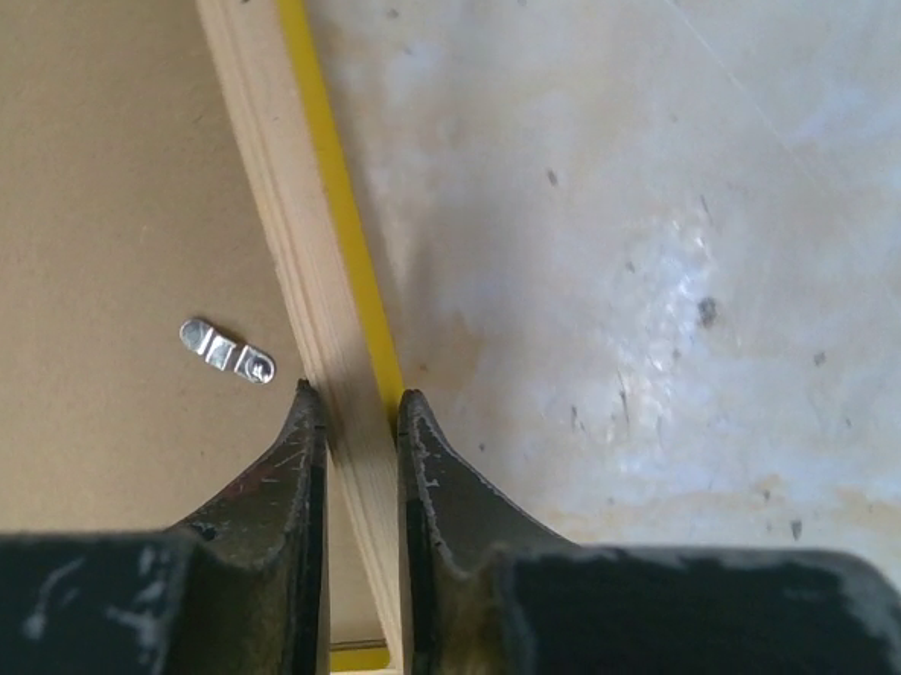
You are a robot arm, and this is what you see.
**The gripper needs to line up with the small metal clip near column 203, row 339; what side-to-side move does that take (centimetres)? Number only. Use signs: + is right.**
-4.1

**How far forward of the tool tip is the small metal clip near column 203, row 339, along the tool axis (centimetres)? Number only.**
1.7

